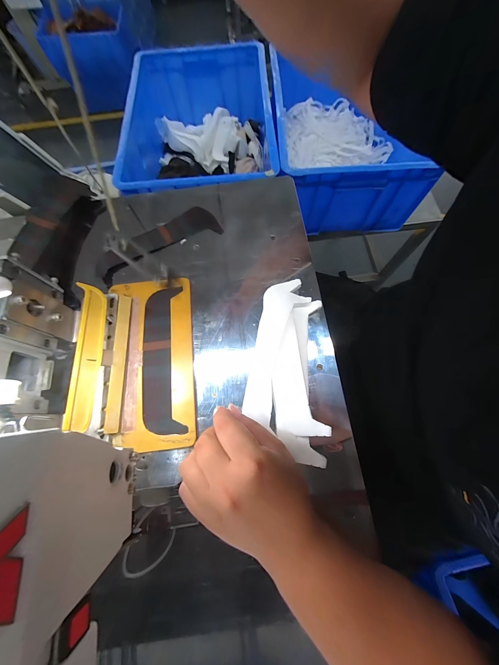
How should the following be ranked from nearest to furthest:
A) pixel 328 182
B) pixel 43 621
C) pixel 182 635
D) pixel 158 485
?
pixel 43 621
pixel 158 485
pixel 182 635
pixel 328 182

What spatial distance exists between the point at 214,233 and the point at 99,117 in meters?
2.105

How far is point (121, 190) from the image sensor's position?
0.521 m

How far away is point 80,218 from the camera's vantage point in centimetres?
38.5

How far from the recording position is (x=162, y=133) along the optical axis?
30.68 inches

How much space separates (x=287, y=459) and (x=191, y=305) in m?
0.230

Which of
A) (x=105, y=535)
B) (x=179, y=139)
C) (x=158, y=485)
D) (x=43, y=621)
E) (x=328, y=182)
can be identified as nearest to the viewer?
(x=43, y=621)

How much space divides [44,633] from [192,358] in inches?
9.18

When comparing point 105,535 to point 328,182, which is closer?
point 105,535

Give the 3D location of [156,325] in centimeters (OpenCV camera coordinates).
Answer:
(-12.9, -0.9, 33.4)

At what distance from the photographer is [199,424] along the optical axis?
29.2 centimetres

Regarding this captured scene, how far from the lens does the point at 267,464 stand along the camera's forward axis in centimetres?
19.1

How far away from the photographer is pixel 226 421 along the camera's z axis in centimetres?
21.9

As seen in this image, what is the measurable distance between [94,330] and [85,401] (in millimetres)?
87

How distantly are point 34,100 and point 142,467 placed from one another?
284.4 cm

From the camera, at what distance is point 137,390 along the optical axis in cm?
30.4

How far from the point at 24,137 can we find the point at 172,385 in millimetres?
573

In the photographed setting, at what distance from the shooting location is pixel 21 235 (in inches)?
14.02

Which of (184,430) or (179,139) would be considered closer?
(184,430)

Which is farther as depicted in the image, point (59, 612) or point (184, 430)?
point (184, 430)

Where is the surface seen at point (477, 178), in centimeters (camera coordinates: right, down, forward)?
(20.2, -13.6, 21.4)

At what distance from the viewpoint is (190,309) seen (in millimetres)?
341

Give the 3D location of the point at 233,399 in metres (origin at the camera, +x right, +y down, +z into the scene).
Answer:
(-0.020, 0.084, 0.304)
